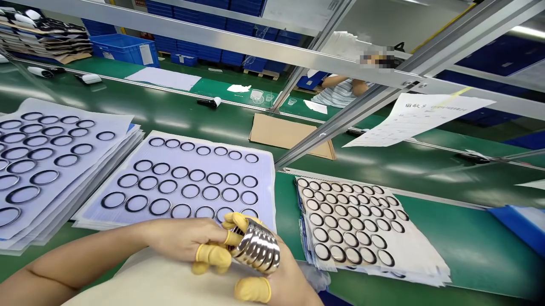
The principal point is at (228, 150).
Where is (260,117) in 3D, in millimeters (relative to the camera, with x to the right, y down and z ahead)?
(226, -307, 945)

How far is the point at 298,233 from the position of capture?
50.3 cm

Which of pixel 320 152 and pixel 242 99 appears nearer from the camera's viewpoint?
pixel 320 152

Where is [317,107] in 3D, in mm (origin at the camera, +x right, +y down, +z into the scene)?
(834, -530, 1246)

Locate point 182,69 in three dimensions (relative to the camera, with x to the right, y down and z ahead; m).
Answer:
(-1.036, -2.459, 3.085)

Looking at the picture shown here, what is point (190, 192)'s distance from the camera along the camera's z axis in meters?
0.410

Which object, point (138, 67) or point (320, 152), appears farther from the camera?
point (138, 67)

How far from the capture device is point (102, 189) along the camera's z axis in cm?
37.9

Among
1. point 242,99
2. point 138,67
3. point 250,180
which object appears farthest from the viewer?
point 138,67

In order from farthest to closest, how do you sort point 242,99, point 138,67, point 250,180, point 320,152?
point 138,67, point 242,99, point 320,152, point 250,180

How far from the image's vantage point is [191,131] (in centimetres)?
109.3

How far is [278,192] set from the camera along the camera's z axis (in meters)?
0.595

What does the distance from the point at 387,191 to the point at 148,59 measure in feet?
7.931

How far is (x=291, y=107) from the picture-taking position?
1.138m

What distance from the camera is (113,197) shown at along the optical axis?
1.217ft

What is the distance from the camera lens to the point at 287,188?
608 mm

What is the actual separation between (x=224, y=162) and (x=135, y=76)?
120.6 centimetres

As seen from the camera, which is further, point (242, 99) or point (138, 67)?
point (138, 67)

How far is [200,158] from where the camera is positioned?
498mm

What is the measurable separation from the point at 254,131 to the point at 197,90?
2.196 feet

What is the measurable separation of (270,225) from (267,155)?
314 mm

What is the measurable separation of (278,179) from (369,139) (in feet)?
1.280

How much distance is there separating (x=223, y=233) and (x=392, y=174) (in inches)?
70.24
